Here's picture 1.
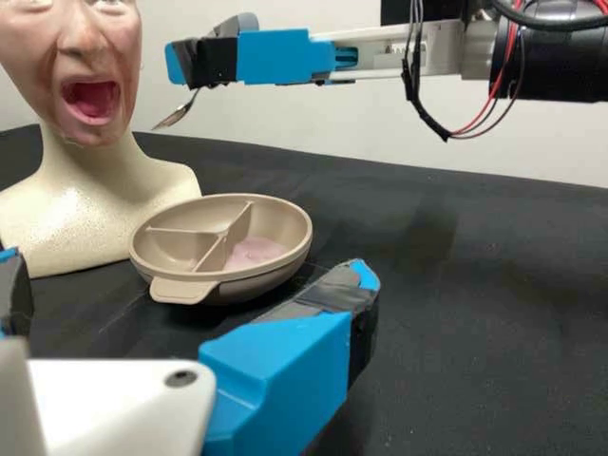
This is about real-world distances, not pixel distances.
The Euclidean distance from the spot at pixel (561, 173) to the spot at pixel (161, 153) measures 637 millimetres.
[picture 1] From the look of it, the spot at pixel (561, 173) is 614 millimetres from the camera.
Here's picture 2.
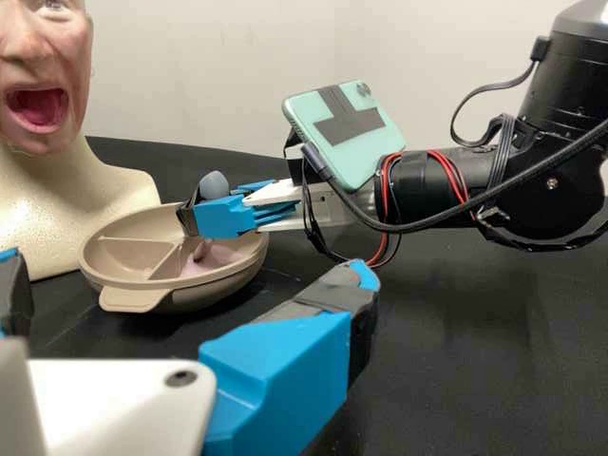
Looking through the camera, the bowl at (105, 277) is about 344 millimetres away.
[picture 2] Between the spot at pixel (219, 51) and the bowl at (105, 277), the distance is 544 millimetres.
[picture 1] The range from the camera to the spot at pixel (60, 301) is 400 millimetres.
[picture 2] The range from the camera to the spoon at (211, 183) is 366 millimetres.
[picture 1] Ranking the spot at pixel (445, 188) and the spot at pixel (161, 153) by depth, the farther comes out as the spot at pixel (161, 153).
